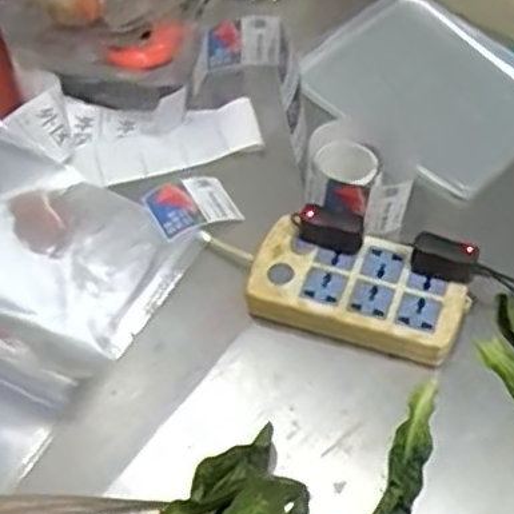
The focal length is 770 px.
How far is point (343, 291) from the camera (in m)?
0.65
